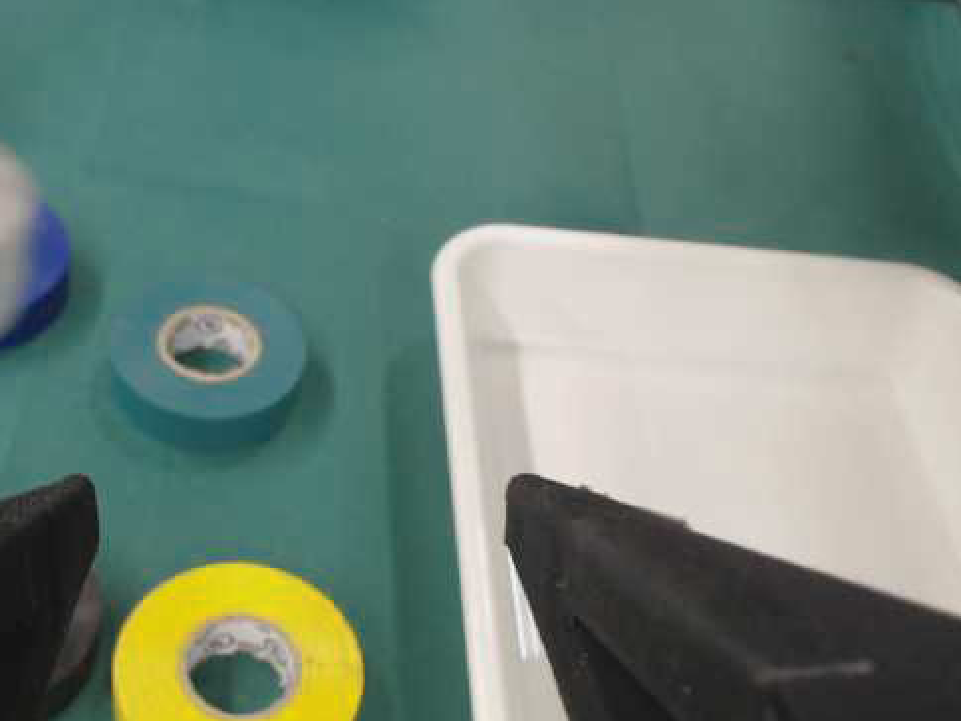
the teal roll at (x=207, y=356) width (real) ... 67 millimetres
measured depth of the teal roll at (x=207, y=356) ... 478 millimetres
